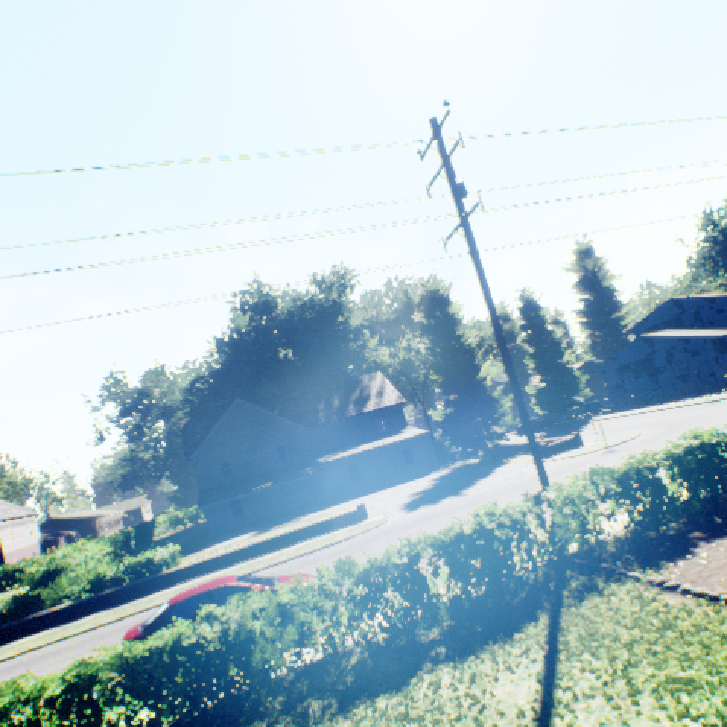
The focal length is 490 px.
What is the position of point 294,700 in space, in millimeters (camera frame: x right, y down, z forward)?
(-1203, 5896, 8036)

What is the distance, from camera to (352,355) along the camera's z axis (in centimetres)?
5767

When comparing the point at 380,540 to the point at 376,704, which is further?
the point at 380,540

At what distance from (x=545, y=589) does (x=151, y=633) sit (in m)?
9.05

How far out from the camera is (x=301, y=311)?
65947 mm

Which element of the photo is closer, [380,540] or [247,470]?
[380,540]

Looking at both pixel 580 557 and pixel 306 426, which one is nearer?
pixel 580 557

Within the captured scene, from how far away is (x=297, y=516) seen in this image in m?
37.6

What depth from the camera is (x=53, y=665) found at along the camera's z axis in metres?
15.1

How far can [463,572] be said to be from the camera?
31.3 feet

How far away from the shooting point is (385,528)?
71.0ft

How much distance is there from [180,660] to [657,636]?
7.70m

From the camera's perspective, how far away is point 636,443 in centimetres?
2502

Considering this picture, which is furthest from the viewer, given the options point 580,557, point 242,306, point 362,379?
point 242,306

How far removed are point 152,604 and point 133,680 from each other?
13.4 m

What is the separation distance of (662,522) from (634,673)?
264 inches

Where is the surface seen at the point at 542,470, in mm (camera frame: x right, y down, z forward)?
(4687, 2853, 12324)

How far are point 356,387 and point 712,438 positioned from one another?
40.7 meters

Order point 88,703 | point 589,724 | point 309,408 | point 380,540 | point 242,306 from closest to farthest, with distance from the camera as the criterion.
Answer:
point 589,724 → point 88,703 → point 380,540 → point 309,408 → point 242,306

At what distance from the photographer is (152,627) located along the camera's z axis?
1125 centimetres

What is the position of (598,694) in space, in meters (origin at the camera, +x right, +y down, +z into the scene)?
(3.09, 4.36, 5.89)

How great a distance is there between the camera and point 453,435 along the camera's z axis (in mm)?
39520

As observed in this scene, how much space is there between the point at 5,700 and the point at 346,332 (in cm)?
5347
